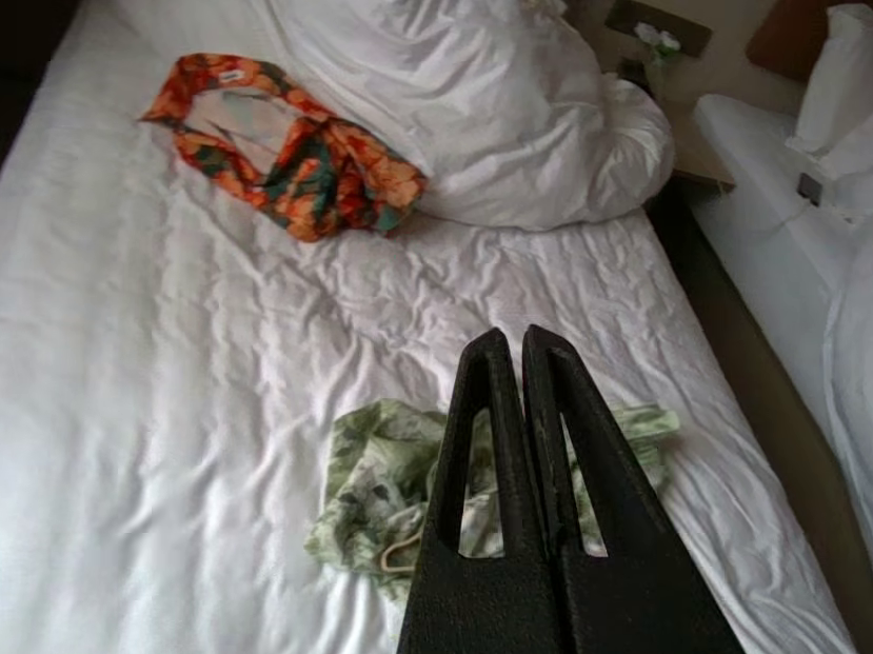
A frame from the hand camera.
would the orange floral garment be more than 33 cm across
Answer yes or no.

No.

What is the length of the orange floral garment at its widest or tallest, whichever is longer? Tell me briefly.

Estimated 44.3 cm.

Estimate how far from the lens the orange floral garment is. Answer in a sentence.

I'd estimate 103.3 cm.

